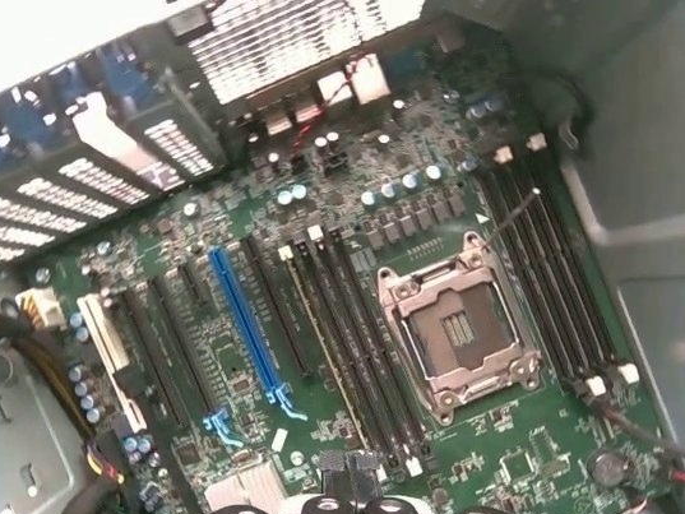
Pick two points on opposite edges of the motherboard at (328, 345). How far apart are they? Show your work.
Actual size ~ 32.1 cm
Endpoints: (102, 433), (587, 246)
Size in pixels = sqrt((587 - 102)**2 + (433 - 246)**2) = 520 px
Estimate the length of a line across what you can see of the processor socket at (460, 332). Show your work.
Actual size ~ 8.4 cm
Endpoints: (433, 266), (486, 394)
Size in pixels = sqrt((486 - 433)**2 + (394 - 266)**2) = 139 px
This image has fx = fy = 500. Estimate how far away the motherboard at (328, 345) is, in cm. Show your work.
Distance = focal length * actual size / size in pixels = 500 * 32.1 / 520 = 30.9 cm
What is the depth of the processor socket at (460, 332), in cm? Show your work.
Distance = focal length * actual size / size in pixels = 500 * 8.4 / 139 = 30.2 cm
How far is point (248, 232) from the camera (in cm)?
30.9
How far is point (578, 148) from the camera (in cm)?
28.5
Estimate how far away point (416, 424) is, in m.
0.31
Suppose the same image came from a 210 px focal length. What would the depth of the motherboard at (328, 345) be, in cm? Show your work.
Distance = focal length * actual size / size in pixels = 210 * 32.1 / 520 = 13.0 cm
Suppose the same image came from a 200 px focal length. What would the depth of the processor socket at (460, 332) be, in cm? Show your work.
Distance = focal length * actual size / size in pixels = 200 * 8.4 / 139 = 12.1 cm
